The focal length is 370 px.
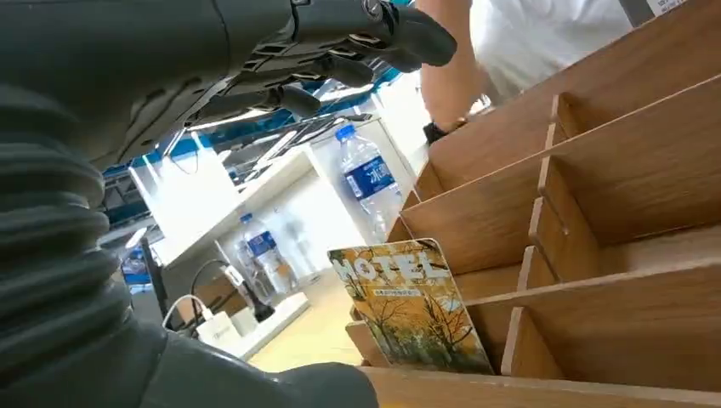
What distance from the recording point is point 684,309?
87mm

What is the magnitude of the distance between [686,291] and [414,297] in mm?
77

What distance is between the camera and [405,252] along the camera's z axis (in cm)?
12.6

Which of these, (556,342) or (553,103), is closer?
(556,342)

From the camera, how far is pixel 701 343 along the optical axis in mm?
88

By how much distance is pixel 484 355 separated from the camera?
12.8 centimetres

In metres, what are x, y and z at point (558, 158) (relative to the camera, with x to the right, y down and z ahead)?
(0.082, -0.020, 0.156)

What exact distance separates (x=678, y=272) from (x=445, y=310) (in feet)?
0.22

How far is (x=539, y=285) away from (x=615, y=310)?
28mm

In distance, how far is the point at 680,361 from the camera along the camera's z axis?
93 mm

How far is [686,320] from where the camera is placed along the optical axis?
87 millimetres

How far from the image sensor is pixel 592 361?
0.353ft

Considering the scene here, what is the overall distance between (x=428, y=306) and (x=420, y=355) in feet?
0.09

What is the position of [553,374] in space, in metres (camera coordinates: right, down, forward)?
(0.058, 0.053, 0.112)

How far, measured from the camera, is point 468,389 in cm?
10.7
